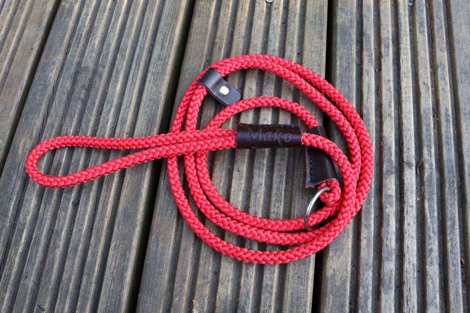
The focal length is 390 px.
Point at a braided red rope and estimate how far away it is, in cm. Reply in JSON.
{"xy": [228, 139], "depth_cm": 31.9}
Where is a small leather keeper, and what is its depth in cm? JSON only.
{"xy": [267, 136], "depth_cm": 31.1}
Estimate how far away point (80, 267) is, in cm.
31.6
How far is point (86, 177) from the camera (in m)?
0.322
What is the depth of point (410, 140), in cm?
33.8
